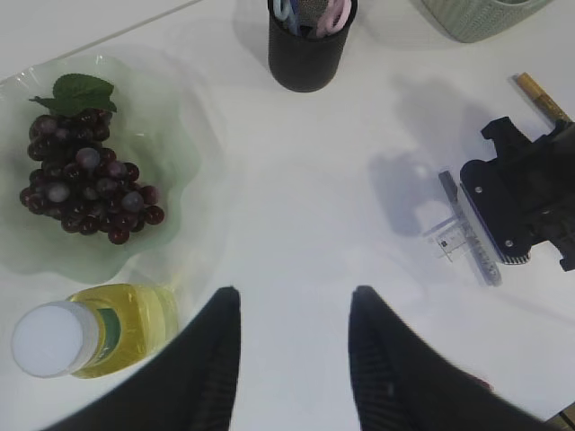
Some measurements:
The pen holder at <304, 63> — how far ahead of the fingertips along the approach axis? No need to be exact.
36 cm
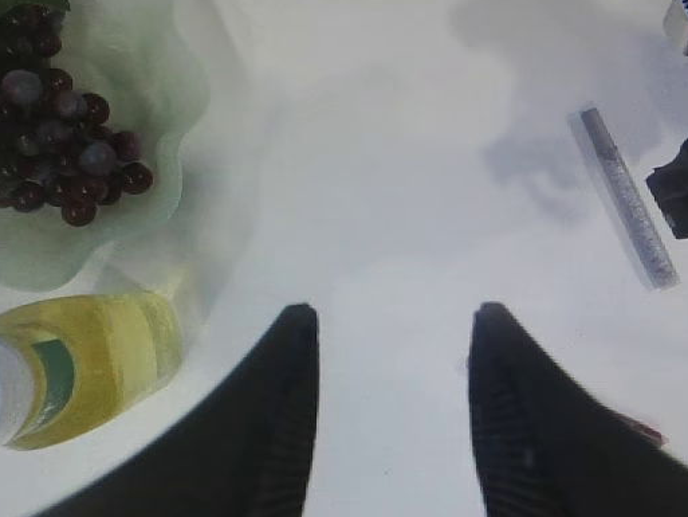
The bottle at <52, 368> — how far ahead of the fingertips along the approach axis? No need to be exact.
11 cm
